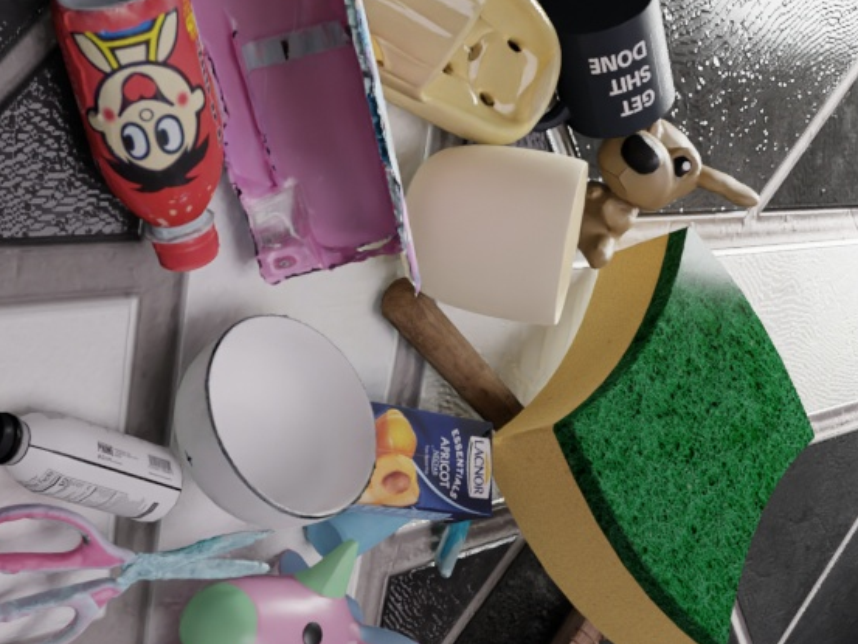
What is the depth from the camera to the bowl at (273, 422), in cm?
75.8
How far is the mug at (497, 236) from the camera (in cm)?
83.5
